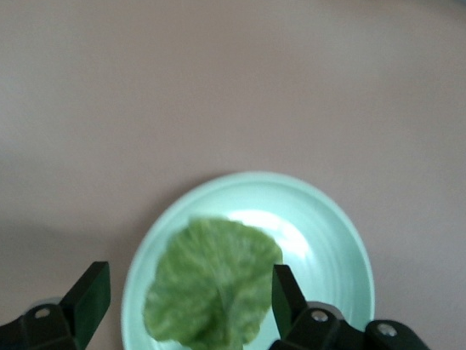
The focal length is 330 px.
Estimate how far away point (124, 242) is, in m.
0.241
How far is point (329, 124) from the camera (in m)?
0.288
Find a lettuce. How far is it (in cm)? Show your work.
Position in the image: (207, 301)
Endpoints: (158, 263), (266, 311)
Size in pixels = √((266 − 158)² + (311 − 263)²) = 118 px
Physical size ≈ 8.5 cm
Depth = focal length × physical size / size in pixels = 330 × 8.5 / 118 = 23.8 cm
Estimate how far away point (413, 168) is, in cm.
30.5
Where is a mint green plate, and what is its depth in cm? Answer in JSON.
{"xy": [320, 241], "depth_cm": 25.9}
